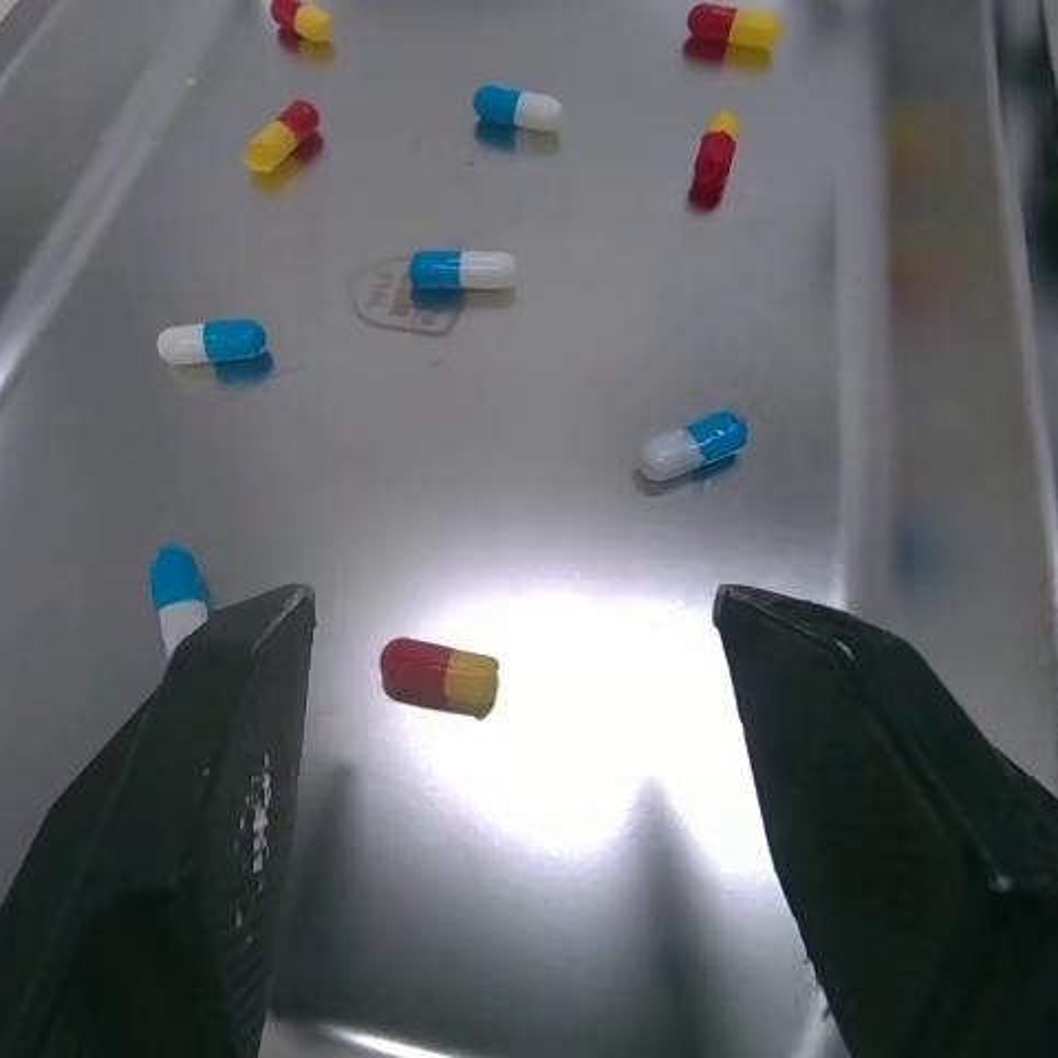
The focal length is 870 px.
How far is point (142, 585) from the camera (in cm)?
14.4
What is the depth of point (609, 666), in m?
0.132
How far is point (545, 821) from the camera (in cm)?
12.1
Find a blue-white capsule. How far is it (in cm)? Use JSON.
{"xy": [225, 340], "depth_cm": 16.2}
